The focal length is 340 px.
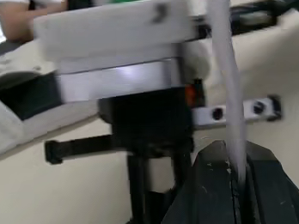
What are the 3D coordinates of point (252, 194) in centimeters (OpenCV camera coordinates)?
(2.1, 1.7, 6.7)

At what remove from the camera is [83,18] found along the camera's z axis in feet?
0.339

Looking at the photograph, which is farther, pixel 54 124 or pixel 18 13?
pixel 18 13

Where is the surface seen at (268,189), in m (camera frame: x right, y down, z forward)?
(0.024, 0.016, 0.066)

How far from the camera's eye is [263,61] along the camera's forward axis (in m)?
0.294

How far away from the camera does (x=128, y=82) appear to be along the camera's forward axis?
11.2 centimetres

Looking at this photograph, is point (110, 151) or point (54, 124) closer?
point (110, 151)

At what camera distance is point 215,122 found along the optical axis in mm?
153

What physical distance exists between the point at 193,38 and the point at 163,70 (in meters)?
0.015

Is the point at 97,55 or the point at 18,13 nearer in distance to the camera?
the point at 97,55

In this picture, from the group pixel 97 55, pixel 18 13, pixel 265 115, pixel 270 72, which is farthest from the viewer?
pixel 18 13

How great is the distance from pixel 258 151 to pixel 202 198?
0.84 inches

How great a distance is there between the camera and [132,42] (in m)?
0.106

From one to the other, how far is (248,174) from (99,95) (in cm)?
5.9

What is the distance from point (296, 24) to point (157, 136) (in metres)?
0.238

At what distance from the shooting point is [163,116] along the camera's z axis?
147mm

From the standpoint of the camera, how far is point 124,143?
0.501 feet

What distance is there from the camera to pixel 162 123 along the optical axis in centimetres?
14.7

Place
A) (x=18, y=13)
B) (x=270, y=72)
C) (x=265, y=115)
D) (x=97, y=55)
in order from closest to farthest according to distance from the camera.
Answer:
(x=97, y=55) < (x=265, y=115) < (x=270, y=72) < (x=18, y=13)

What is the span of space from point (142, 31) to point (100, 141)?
0.084 metres

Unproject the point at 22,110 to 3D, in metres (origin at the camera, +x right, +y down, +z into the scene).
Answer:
(-0.125, -0.001, 0.355)

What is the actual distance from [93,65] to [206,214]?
65 millimetres

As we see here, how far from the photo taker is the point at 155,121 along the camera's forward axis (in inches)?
5.82
